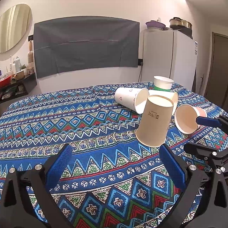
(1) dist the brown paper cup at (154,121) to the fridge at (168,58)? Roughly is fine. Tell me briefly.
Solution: approx 981 millimeters
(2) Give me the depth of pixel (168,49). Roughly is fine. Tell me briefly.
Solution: I'd say 804 millimeters.
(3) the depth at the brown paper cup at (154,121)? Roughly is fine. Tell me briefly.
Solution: I'd estimate 176 millimeters.
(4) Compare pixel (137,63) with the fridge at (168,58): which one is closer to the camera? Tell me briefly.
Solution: Going with the fridge at (168,58).
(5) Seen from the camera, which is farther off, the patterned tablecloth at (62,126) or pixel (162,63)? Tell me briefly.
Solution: That would be pixel (162,63).
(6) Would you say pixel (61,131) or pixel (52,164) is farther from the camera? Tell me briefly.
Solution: Probably pixel (61,131).
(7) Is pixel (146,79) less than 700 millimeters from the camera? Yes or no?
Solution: No.
